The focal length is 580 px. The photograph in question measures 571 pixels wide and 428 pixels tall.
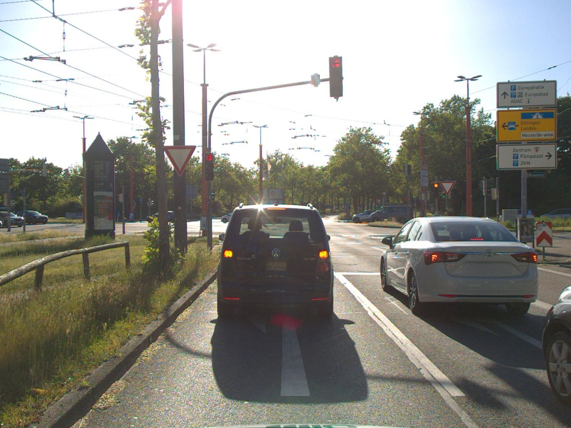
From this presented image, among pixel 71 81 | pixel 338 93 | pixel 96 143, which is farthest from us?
pixel 96 143

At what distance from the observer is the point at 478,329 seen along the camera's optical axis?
7682mm

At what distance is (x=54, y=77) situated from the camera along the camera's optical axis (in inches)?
828

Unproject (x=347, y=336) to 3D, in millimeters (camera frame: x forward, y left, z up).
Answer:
(7358, -788, -1494)

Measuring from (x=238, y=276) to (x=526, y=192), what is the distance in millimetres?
71944

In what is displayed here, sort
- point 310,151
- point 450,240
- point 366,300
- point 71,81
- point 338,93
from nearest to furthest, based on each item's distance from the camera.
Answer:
point 450,240, point 366,300, point 338,93, point 71,81, point 310,151

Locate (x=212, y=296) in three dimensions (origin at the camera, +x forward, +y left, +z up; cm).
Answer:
(1049, 134, -144)

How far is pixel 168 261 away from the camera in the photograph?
40.6 feet

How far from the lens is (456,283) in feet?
26.7

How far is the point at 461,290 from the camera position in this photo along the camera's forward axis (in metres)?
8.16

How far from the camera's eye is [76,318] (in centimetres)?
709

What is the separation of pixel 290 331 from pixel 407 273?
3009mm

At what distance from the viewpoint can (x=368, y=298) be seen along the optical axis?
10.4 metres

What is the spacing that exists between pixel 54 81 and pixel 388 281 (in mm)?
16147

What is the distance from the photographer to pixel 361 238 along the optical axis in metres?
35.9

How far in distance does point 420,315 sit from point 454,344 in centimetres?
185

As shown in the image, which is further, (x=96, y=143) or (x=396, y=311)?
(x=96, y=143)

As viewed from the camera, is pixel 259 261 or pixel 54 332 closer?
pixel 54 332

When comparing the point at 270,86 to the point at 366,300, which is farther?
the point at 270,86

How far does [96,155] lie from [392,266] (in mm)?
22300

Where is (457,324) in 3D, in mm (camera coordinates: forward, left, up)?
(8132, -2419, -1476)

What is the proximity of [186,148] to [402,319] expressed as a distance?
7.91m

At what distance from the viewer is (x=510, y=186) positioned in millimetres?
68771
